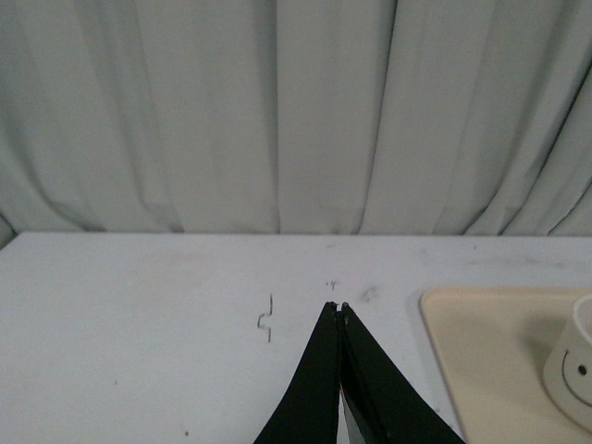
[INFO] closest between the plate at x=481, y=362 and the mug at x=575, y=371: the mug
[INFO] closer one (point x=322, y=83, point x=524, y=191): point x=322, y=83
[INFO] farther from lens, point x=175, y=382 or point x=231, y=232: point x=231, y=232
